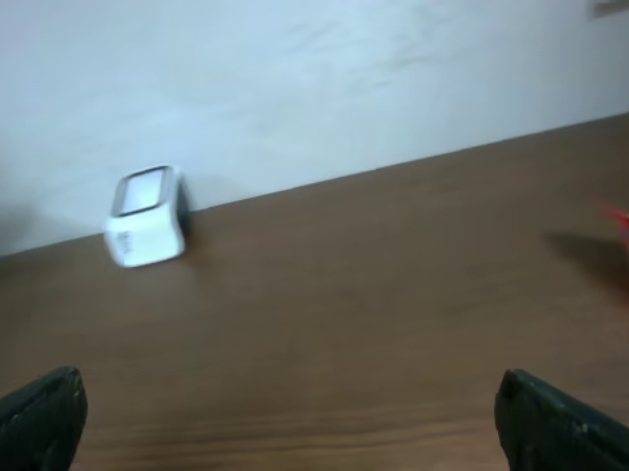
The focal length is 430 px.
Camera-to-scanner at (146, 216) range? 512 mm.
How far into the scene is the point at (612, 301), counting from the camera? 317 mm.
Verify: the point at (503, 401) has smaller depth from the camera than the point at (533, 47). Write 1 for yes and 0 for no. 1
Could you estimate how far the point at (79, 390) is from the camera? 90 mm.
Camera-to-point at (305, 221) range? 538 mm.
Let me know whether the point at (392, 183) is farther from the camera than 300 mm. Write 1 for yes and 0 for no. 1
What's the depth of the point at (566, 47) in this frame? 553 mm.
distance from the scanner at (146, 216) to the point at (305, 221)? 198 mm.
